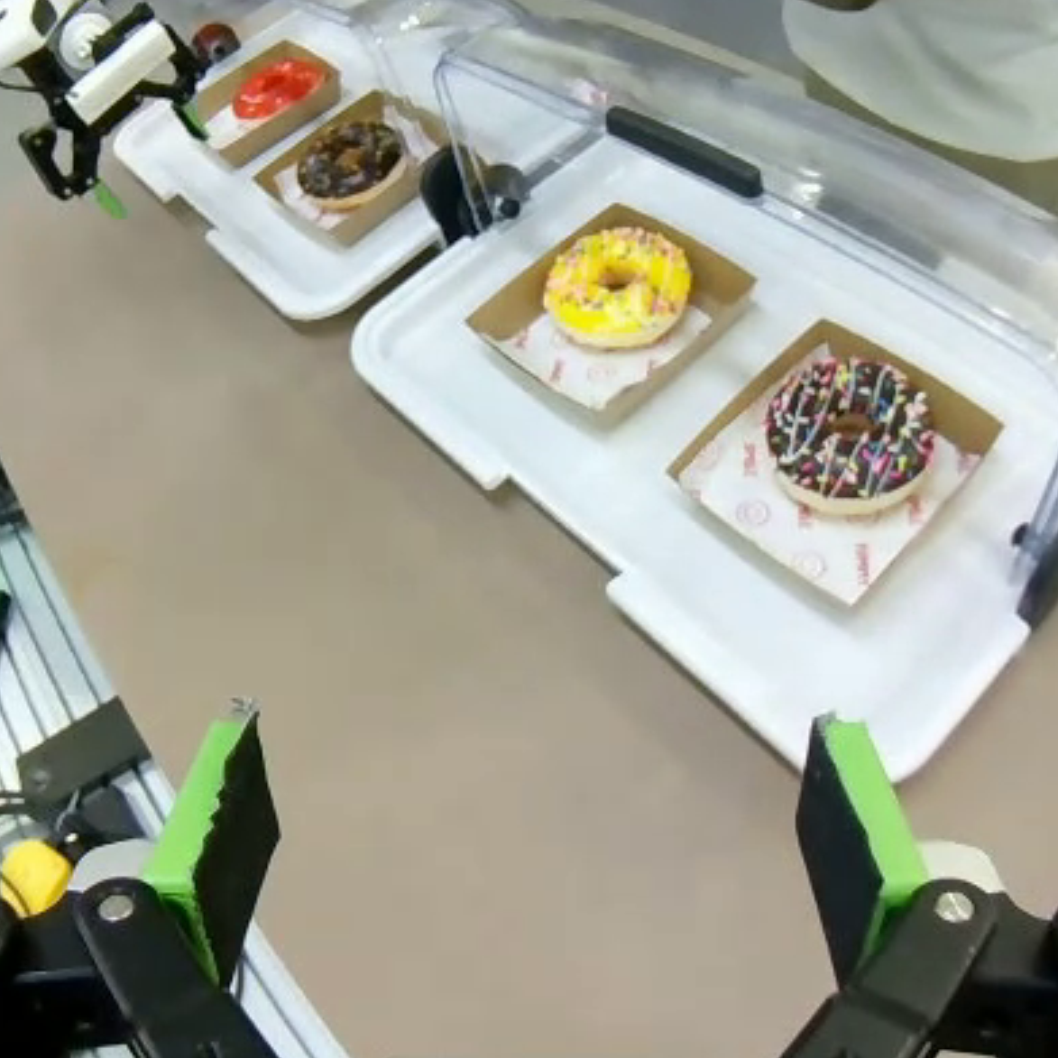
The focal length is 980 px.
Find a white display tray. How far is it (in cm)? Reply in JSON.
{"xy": [902, 664], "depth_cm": 44.7}
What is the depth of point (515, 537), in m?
0.566
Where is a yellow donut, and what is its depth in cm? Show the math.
Pixel: (621, 285)
Edge pixels: (547, 288), (688, 288)
Size in the image = 688 - 547 = 141 px
Physical size ~ 9.0 cm
Depth = focal length * physical size / size in the image = 980 * 9.0 / 141 = 62.6 cm
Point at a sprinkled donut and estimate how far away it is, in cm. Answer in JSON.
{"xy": [848, 420], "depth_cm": 49.9}
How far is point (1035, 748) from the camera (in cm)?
41.2
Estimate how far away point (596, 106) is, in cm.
46.1
